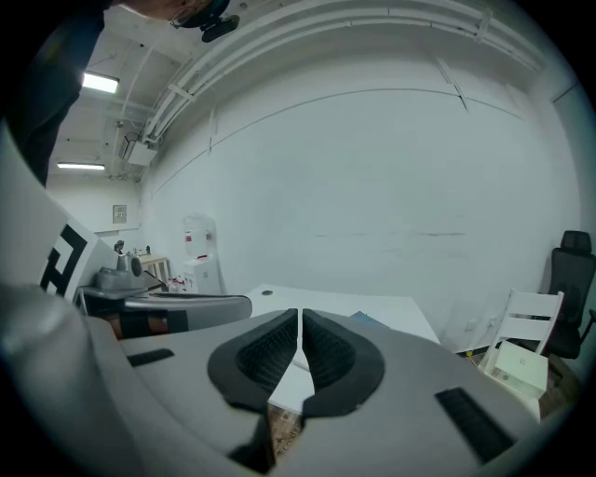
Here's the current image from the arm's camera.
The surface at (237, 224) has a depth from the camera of one hundred twenty-seven centimetres.
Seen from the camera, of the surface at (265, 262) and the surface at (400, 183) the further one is the surface at (265, 262).
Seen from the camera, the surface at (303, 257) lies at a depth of one hundred three centimetres.
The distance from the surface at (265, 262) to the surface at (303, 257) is thirty-five centimetres.
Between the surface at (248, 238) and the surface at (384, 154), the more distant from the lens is the surface at (248, 238).
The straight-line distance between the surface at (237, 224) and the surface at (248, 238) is twenty centimetres.
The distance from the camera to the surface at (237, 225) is one hundred twenty-seven centimetres.
